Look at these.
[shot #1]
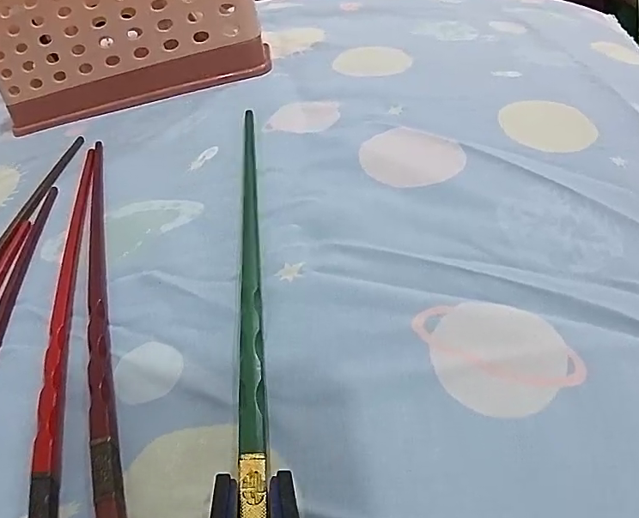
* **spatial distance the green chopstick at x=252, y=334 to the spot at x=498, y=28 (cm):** 33.9
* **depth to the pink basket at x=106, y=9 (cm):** 28.1
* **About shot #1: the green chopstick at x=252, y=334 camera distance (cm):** 15.7
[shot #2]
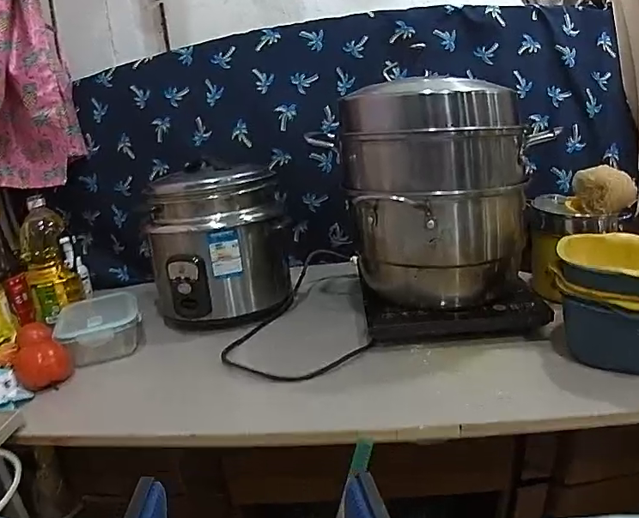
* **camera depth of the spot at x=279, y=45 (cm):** 102.4
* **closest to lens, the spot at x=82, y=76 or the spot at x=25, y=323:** spot at x=25, y=323
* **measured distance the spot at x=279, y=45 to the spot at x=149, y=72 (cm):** 27.9
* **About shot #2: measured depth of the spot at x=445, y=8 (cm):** 98.1
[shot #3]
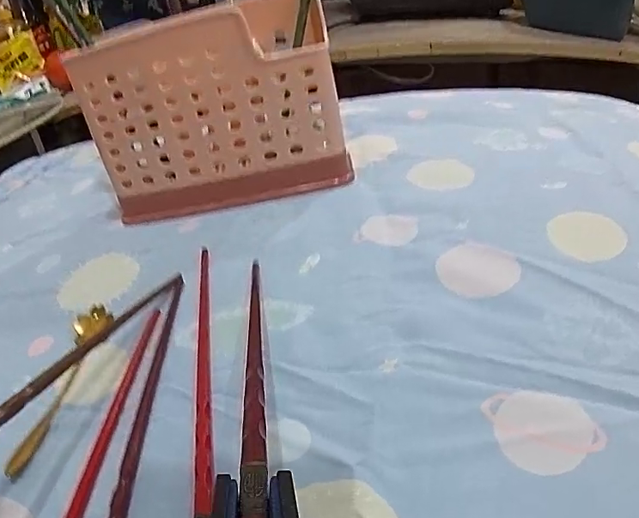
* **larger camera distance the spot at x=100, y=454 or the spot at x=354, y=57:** spot at x=354, y=57
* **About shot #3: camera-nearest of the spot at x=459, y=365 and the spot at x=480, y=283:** spot at x=459, y=365
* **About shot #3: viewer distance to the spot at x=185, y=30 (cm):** 32.5
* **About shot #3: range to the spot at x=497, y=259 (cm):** 29.0
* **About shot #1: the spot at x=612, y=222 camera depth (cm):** 19.1
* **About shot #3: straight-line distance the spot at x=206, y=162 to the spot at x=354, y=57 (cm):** 40.5
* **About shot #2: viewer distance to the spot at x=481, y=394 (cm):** 61.2
